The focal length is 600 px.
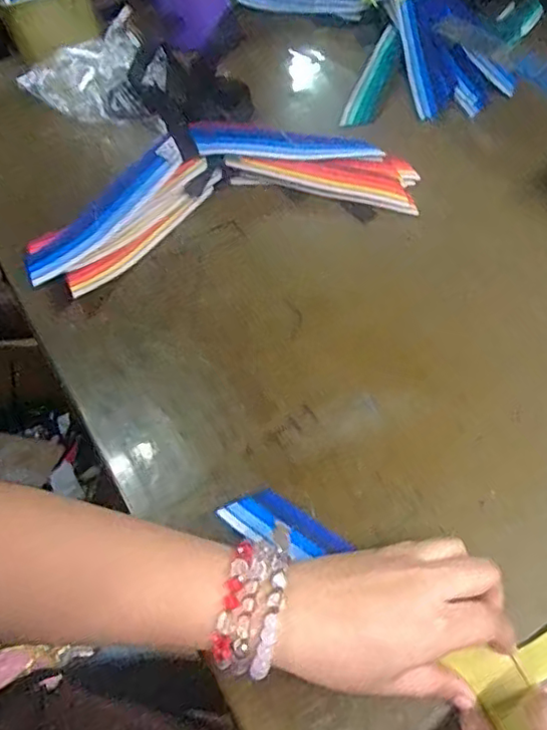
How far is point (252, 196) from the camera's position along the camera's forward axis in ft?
1.873

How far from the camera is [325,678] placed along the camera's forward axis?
30.6 centimetres

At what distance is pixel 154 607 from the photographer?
1.011ft

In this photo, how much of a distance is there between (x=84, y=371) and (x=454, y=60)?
50.1 centimetres

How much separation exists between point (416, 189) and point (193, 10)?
36.5cm

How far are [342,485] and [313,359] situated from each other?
105 millimetres

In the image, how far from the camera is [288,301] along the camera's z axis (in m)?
0.501

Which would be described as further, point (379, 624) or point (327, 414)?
point (327, 414)

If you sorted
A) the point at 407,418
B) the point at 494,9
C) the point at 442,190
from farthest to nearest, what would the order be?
the point at 494,9 > the point at 442,190 > the point at 407,418

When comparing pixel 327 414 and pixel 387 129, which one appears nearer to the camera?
pixel 327 414

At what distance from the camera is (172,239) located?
55.4 cm

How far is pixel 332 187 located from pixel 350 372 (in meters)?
0.204

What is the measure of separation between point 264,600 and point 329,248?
32.0 centimetres

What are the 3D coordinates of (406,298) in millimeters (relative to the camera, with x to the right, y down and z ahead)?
(111, -55, 492)

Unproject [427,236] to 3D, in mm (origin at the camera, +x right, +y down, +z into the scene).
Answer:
(137, -115, 526)

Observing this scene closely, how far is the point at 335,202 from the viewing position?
1.847 feet

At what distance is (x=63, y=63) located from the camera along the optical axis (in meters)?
0.679

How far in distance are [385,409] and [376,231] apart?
18.6 centimetres

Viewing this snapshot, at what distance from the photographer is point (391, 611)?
0.992 feet

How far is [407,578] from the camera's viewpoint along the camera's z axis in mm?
310

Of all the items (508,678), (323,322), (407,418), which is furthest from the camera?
(323,322)

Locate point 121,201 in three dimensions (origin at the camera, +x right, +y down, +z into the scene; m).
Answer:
(-0.137, -0.149, 0.545)

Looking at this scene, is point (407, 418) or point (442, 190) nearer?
point (407, 418)
